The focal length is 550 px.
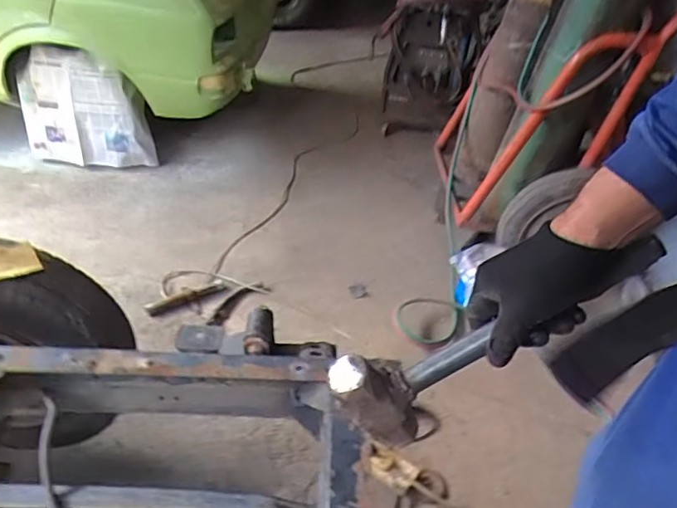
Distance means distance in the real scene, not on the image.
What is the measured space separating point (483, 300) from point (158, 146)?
2.399 metres

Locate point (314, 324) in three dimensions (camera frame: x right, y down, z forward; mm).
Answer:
(-92, 262, 2027)

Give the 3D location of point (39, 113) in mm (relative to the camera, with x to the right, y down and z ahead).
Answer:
(-1263, -593, 2257)

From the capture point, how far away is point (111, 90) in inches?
89.08

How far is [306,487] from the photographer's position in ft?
4.929

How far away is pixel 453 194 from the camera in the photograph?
2735 mm

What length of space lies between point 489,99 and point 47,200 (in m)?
2.076

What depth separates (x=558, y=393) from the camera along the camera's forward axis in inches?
72.89

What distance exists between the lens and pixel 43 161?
2439 millimetres

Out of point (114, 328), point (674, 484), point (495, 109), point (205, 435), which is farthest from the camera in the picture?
point (495, 109)

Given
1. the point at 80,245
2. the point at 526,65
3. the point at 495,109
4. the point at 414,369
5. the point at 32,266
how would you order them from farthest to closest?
the point at 495,109 > the point at 526,65 > the point at 80,245 > the point at 32,266 > the point at 414,369

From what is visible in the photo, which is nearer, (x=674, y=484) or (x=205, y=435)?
(x=674, y=484)

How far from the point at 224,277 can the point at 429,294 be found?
0.864 m

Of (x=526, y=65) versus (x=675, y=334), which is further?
(x=526, y=65)

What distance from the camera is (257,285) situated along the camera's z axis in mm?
2127

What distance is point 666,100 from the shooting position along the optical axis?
1.566ft

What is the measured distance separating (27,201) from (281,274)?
1141mm

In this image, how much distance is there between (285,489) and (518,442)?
0.733 metres

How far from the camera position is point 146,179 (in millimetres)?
2580

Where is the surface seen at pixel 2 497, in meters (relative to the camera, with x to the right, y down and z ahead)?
(-0.445, 0.323, 0.706)

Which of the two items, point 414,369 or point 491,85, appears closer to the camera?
point 414,369

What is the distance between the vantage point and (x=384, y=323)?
213.0 centimetres

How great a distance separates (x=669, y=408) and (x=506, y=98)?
247.5 cm
